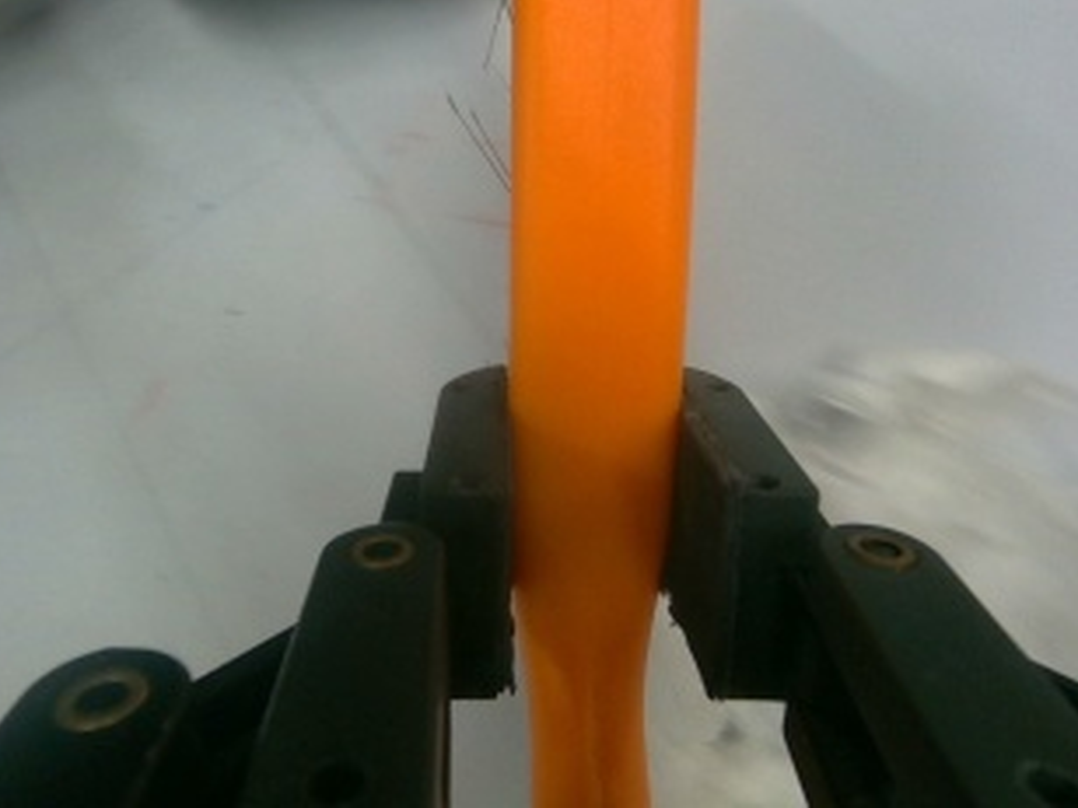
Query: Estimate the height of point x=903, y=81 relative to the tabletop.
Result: 0.000 metres
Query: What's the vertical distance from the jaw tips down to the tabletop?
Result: 0.061 metres
